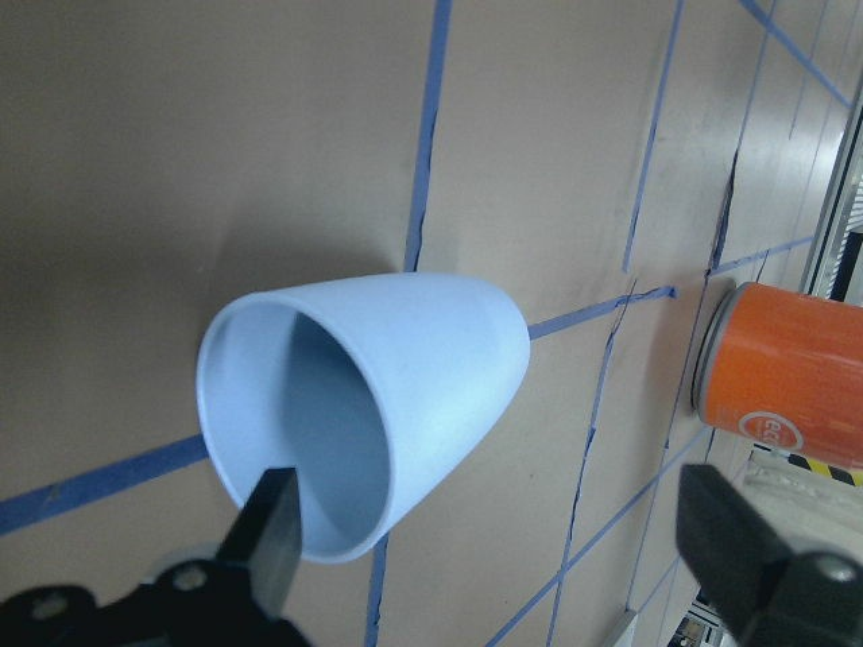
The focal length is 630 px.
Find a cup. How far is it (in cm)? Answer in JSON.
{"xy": [406, 384], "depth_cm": 16.5}
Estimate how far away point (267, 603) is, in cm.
11.6
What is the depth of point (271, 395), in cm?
21.4
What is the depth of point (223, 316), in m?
0.185
